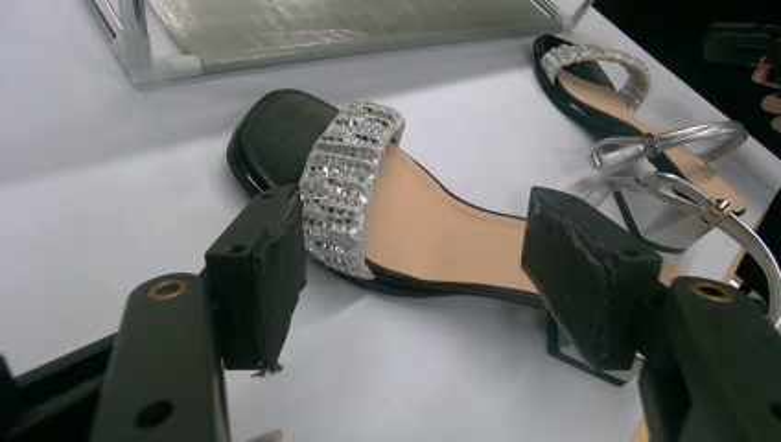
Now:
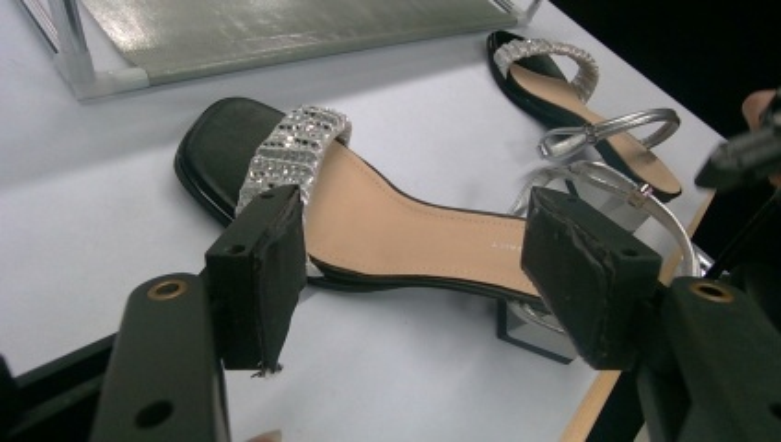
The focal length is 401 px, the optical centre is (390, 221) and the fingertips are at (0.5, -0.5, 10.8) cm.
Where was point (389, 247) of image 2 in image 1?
[444, 253]
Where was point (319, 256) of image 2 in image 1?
[373, 258]
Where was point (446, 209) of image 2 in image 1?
[500, 215]
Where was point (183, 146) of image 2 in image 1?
[236, 136]
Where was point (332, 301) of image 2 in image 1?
[381, 305]
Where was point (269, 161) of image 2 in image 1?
[328, 155]
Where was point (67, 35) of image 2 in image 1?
[130, 20]
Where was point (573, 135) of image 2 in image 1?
[625, 145]
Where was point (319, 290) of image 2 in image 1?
[368, 294]
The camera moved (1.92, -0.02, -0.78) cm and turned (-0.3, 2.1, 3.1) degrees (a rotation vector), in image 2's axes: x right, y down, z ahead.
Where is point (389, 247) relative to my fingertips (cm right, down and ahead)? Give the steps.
In image 1: (444, 253)
Lens distortion: small
Corrected for the turn = (444, 253) rotated by (0.3, -2.1, -3.1) degrees = (431, 248)
Parallax in x = 431 − 389 = 42 px
Pixels from centre = 431 − 390 = 41 px
Depth = (focal length × move right − pixels from centre × move ahead) ÷ parallax = (401 × 1.92 − 41 × (-0.78)) ÷ 42 = (769.92 − (-31.98)) ÷ 42 = 801.9 ÷ 42 = 19.1 cm
Right of the camera = (x − centre x) × depth ÷ focal length = (389 − 390) × 19.1 ÷ 401 = 0.0 cm
Down from the camera = (y − centre y) × depth ÷ focal length = (247 − 221) × 19.1 ÷ 401 = 1.2 cm
Offset = (right, down, depth) − fingertips = (0.0, 1.2, 19.1) − (0.5, -0.5, 10.8) = (-0.5, 1.7, 8.3) cm
Would the fingertips close on that exact spot? no
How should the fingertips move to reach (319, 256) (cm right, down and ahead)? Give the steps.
In image 1: (373, 258)
Lens distortion: small
Corrected for the turn = (373, 258) rotated by (0.3, -2.1, -3.1) degrees = (360, 257)
Parallax in x = 360 − 319 = 41 px
Pixels from centre = 360 − 390 = -30 px
Depth = (focal length × move right − pixels from centre × move ahead) ÷ parallax = (401 × 1.92 − (-30) × (-0.78)) ÷ 41 = (769.92 − 23.4) ÷ 41 = 746.52 ÷ 41 = 18.2 cm
Right of the camera = (x − centre x) × depth ÷ focal length = (319 − 390) × 18.2 ÷ 401 = -3.2 cm
Down from the camera = (y − centre y) × depth ÷ focal length = (256 − 221) × 18.2 ÷ 401 = 1.6 cm
Offset = (right, down, depth) − fingertips = (-3.2, 1.6, 18.2) − (0.5, -0.5, 10.8) = (-3.7, 2.1, 7.4) cm
Would the fingertips close on that exact spot? no
